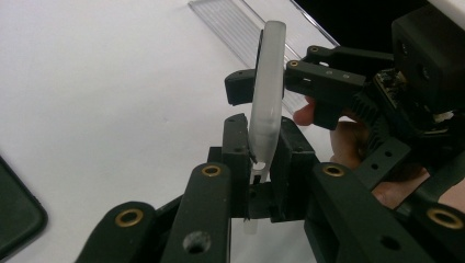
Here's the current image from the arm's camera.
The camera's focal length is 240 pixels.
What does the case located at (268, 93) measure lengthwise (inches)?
around 2.4 in
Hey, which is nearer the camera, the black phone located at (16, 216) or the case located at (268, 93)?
It looks like the case is nearer.
